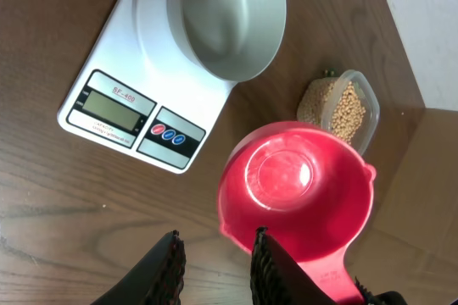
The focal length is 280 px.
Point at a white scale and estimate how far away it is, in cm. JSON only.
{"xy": [145, 101], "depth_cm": 27.5}
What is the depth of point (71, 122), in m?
0.245
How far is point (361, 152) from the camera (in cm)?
49.6
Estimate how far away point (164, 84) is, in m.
0.280
